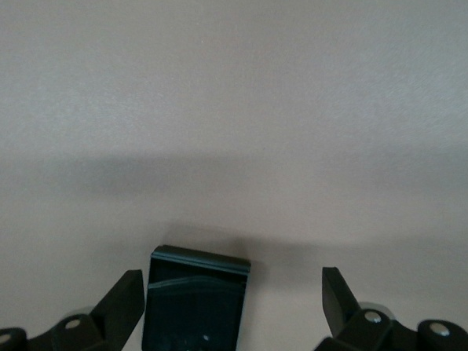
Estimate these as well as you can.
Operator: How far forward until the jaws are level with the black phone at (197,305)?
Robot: approx. 4.6 cm
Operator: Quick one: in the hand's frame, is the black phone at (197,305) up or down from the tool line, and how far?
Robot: down by 4.6 cm
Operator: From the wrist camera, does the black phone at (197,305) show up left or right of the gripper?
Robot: left
